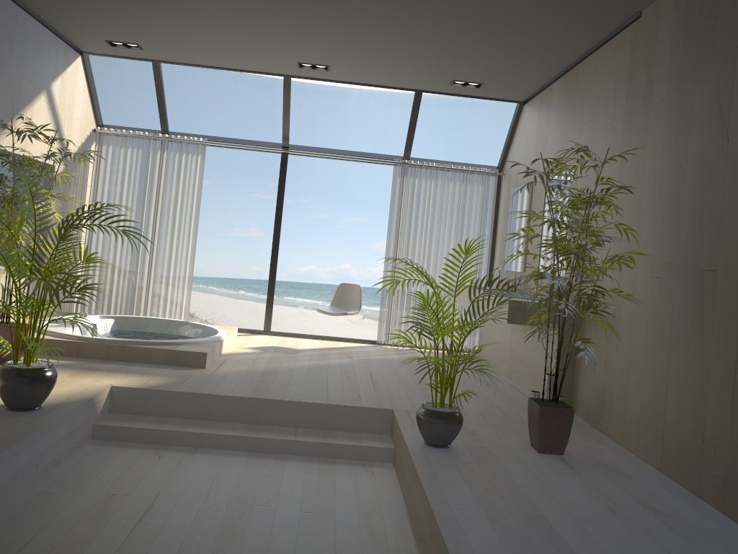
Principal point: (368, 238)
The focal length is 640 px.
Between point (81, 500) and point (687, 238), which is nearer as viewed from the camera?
point (81, 500)

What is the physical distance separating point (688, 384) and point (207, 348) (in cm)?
348

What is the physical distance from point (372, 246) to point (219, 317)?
452 centimetres

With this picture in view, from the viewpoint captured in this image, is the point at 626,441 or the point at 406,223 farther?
the point at 406,223

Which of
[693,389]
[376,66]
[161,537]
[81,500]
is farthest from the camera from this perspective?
[376,66]

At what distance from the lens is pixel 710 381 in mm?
3048

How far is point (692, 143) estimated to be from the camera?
11.2ft

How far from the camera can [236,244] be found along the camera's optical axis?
56.0 ft

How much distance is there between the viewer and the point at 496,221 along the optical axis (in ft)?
24.0

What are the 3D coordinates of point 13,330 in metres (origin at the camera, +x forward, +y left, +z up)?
(4.41, 2.46, -0.63)

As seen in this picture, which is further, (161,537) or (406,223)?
(406,223)

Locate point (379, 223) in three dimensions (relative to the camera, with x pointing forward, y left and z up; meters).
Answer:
(17.48, -0.29, 0.42)

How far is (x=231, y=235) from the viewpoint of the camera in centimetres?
1703

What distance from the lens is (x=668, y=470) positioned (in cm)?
333

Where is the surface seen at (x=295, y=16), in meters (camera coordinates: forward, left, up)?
(4.88, 0.56, 1.69)

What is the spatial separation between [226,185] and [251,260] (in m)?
2.12

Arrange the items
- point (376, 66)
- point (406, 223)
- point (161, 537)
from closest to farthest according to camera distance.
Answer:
point (161, 537)
point (376, 66)
point (406, 223)

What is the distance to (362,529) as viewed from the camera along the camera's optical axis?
295cm

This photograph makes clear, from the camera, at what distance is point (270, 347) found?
630cm

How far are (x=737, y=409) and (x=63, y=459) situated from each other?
133 inches

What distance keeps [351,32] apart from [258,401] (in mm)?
2921

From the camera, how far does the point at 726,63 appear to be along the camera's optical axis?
3.17 metres

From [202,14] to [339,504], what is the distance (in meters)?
3.76
